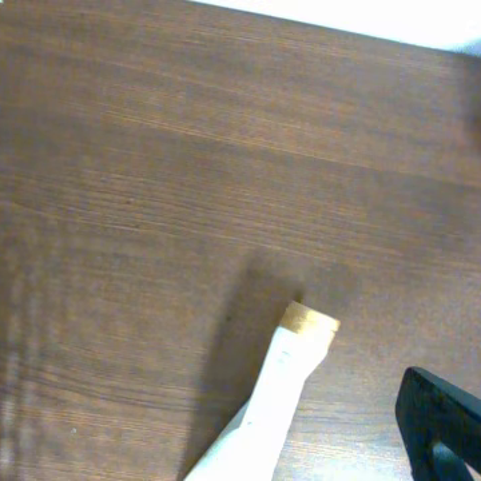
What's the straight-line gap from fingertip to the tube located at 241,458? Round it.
About 0.36 m

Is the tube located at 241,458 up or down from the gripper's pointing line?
Down

